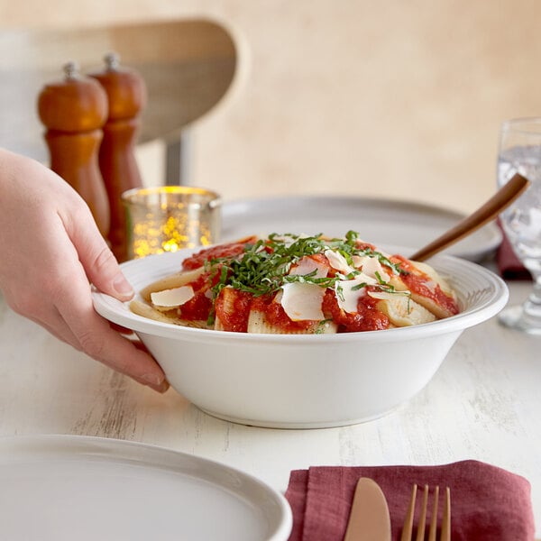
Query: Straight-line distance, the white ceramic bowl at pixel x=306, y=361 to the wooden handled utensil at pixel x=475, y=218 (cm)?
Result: Approximately 24.8 cm.
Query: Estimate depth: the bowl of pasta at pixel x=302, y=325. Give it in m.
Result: Depth: 0.831 m.
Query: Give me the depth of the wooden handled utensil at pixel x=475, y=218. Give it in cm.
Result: The wooden handled utensil at pixel x=475, y=218 sits about 100.4 cm away.
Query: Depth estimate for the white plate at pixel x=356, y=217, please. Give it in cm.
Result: Its depth is about 135.3 cm.
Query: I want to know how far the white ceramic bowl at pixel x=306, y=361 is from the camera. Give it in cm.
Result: Roughly 81.3 cm from the viewpoint.
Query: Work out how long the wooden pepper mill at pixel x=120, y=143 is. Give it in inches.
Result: 7.1 in or so.
